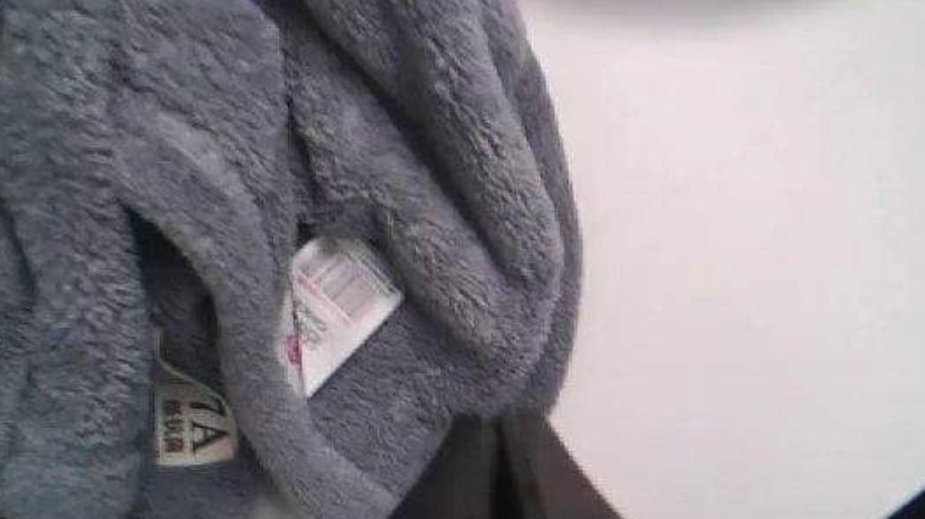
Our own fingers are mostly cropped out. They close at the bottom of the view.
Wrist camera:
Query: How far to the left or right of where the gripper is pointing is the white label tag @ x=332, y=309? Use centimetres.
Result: That's 4.5 cm to the left.
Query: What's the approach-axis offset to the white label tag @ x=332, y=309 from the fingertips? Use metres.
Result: Roughly 0.117 m ahead of the tips.
